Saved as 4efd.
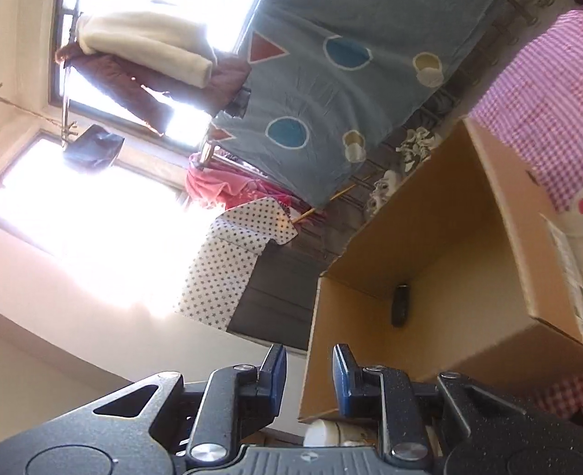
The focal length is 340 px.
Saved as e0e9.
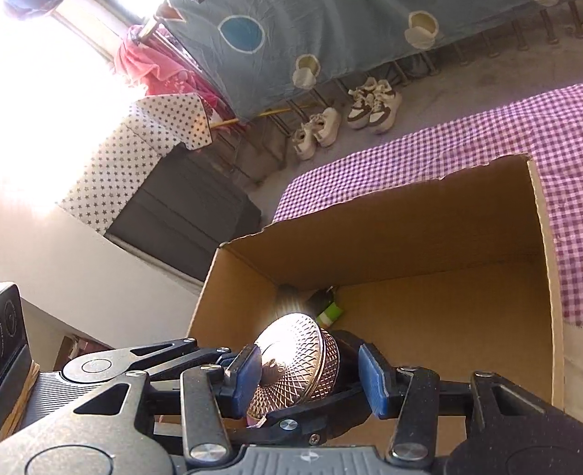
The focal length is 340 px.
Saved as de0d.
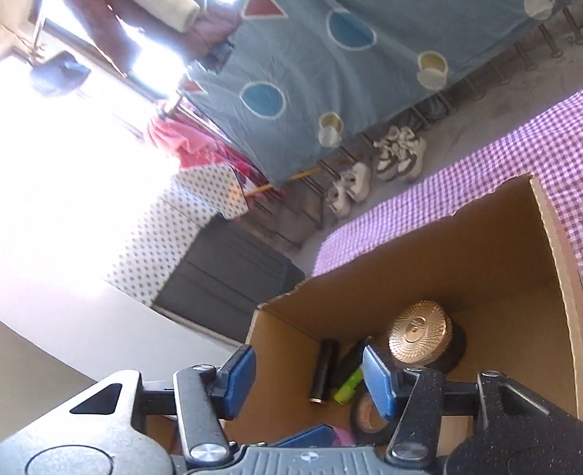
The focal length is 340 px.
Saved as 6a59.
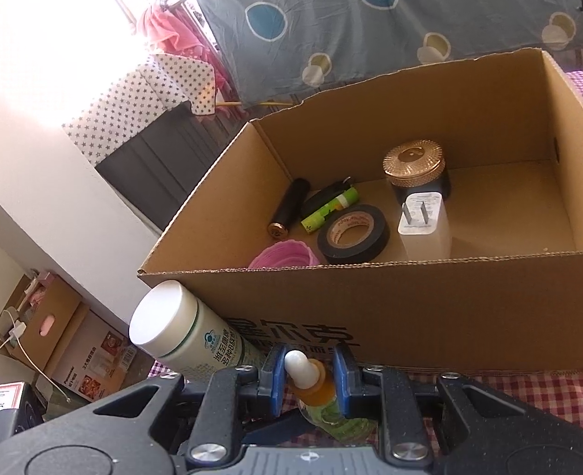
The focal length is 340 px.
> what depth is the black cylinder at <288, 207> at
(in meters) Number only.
0.370
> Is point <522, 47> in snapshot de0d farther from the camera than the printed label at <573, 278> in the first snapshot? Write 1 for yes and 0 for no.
1
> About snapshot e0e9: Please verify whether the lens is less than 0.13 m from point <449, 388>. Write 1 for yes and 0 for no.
1
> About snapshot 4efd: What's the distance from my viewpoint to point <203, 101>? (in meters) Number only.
1.112
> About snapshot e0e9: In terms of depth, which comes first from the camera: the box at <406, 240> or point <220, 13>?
box at <406, 240>
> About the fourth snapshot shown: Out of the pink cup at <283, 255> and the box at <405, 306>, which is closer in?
box
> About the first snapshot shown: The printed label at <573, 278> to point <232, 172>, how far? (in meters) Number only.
1.935
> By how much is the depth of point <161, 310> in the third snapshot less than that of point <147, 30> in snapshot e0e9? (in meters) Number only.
0.357
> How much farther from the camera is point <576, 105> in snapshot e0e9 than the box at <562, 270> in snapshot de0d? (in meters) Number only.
0.136
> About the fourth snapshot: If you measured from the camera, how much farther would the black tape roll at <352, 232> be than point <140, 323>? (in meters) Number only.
0.111
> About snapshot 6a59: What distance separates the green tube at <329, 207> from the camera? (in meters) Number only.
0.338
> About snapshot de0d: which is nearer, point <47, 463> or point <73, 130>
point <47, 463>
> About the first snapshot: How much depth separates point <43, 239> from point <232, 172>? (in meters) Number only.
0.862
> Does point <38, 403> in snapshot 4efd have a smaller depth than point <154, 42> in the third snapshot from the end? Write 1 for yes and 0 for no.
1
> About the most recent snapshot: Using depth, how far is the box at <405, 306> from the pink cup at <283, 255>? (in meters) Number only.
0.186
